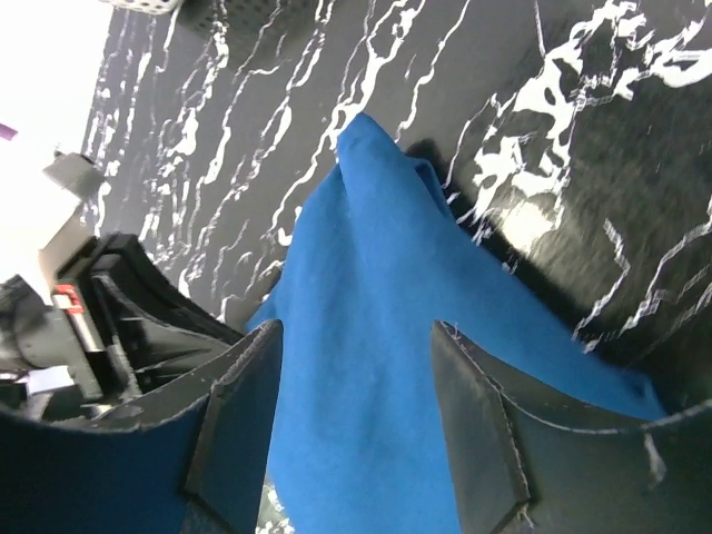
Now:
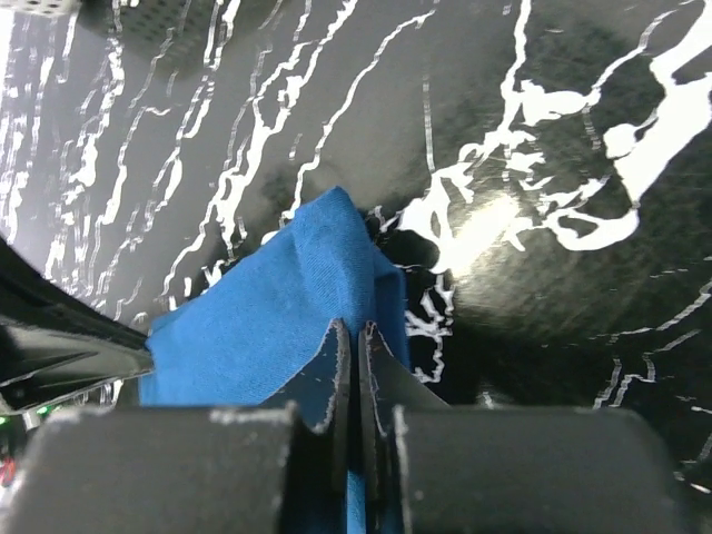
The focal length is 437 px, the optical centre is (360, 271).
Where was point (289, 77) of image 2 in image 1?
[402, 12]
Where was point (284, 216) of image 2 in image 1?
[400, 127]
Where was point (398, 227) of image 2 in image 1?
[514, 108]
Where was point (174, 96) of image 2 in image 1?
[283, 54]
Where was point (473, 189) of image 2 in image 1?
[583, 58]
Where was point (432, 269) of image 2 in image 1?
[547, 135]
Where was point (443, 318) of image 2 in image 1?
[561, 170]
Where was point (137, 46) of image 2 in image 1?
[243, 21]
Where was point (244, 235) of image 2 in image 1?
hidden
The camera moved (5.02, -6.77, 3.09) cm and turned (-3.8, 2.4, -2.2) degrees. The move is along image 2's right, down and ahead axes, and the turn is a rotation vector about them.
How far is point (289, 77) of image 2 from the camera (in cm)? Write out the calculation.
Match in image 1: (402, 12)
Lens distortion: small
Without the rotation = (402, 12) rotated by (3.8, -2.4, 2.2) degrees = (396, -26)
Shift in x = 396 - 289 = 107 px
Pixels from centre = 396 - 360 = 36 px
Depth = (focal length * move right - pixels from centre * move ahead) / shift = (437 * 5.02 - 36 * 3.09) / 107 = (2193.74 - 111.24) / 107 = 2082.5 / 107 = 19.5 cm
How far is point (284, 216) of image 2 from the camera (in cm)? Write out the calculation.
Match in image 1: (400, 127)
Lens distortion: small
Without the rotation = (400, 127) rotated by (3.8, -2.4, 2.2) degrees = (389, 96)
Shift in y = 96 - 216 = -120 px
Pixels from centre = 96 - 271 = -175 px
Depth = (focal length * move down - pixels from centre * move ahead) / shift = (437 * (-6.77) - (-175) * 3.09) / (-120) = (-2958.49 - (-540.75)) / (-120) = -2417.74 / (-120) = 20.1 cm
